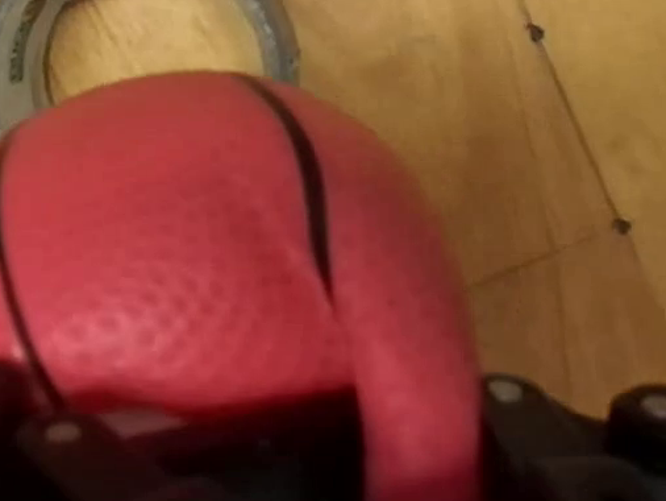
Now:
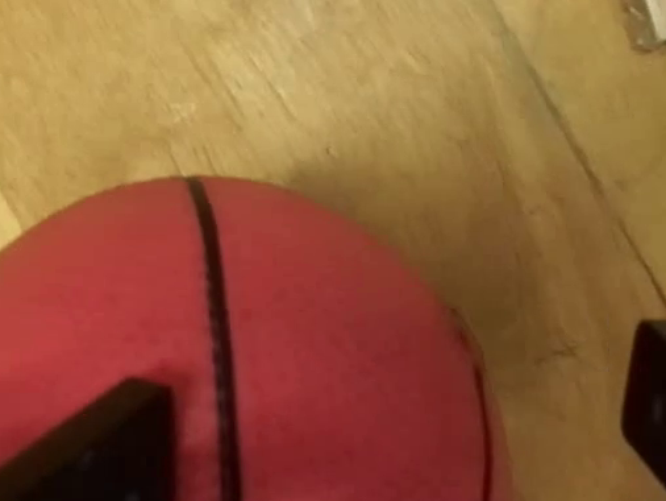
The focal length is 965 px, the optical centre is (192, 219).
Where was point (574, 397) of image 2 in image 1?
[427, 81]
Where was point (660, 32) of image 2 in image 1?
out of view
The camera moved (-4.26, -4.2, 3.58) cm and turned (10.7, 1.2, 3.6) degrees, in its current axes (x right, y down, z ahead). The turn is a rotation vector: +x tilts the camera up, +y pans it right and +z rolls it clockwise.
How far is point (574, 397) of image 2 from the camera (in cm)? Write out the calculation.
In image 1: (427, 81)
Lens distortion: small
Corrected for the turn = (427, 81) rotated by (-10.7, -1.2, -3.6) degrees = (400, 249)
Parallax in x = 400 − 574 = -174 px
Pixels from centre = 400 − 192 = 208 px
Depth = (focal length × move right − pixels from centre × move ahead) / parallax = (965 × (-4.26) − 208 × 3.58) / (-174) = (-4110.9 − 744.64) / (-174) = -4855.54 / (-174) = 27.9 cm
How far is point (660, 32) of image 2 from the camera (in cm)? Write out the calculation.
In image 1: out of view, so can't triangulate
Estimated depth ≈ 25.8 cm
